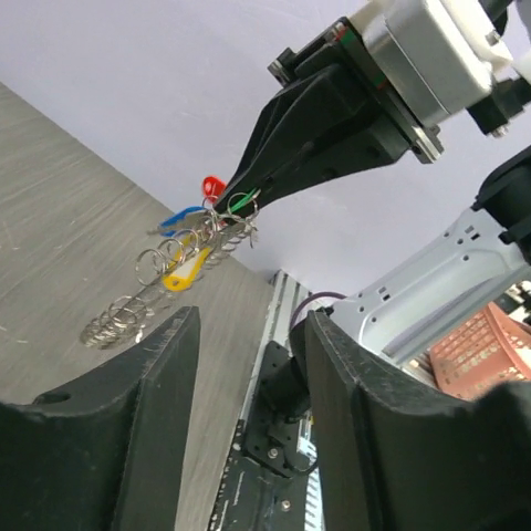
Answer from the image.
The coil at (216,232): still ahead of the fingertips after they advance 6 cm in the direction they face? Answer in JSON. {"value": true}
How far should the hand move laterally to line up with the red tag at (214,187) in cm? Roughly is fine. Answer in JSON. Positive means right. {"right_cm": -3}
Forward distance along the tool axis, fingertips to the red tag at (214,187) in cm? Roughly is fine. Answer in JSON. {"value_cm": 14}
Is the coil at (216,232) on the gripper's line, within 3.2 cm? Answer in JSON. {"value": false}
